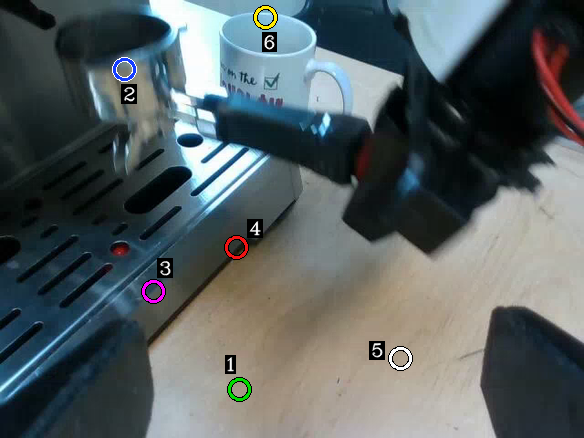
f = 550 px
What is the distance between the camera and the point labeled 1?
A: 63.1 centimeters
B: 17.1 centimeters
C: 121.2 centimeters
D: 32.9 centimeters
D
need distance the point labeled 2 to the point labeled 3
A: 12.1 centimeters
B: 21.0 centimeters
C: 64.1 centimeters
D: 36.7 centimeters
A
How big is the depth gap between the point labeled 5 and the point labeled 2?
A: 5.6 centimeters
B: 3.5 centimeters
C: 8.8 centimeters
C
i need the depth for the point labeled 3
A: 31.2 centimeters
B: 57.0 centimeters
A
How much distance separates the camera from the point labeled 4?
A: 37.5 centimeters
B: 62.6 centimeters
A
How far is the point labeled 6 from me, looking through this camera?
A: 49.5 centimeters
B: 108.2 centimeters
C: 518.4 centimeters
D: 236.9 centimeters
A
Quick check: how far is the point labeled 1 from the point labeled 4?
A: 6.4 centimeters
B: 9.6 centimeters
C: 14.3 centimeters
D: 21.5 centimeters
B
